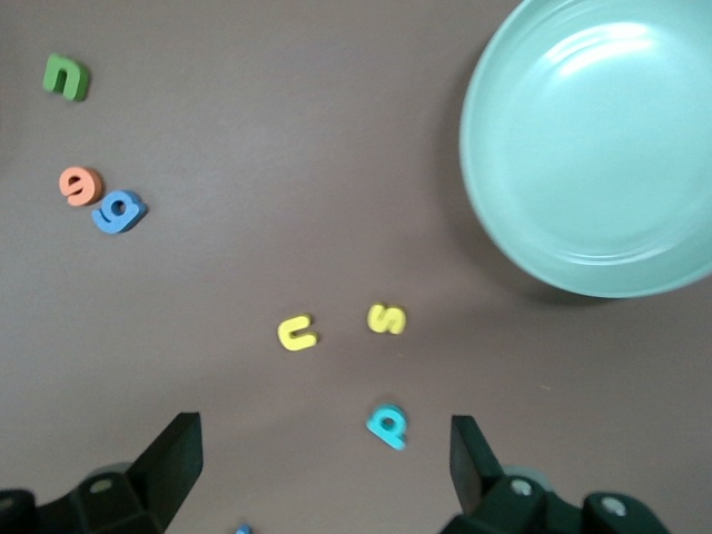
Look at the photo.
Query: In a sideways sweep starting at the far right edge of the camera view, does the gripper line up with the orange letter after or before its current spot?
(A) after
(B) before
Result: A
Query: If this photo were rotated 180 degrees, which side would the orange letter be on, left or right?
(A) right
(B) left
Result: A
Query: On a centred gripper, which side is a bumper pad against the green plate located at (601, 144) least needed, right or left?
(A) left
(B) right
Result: A
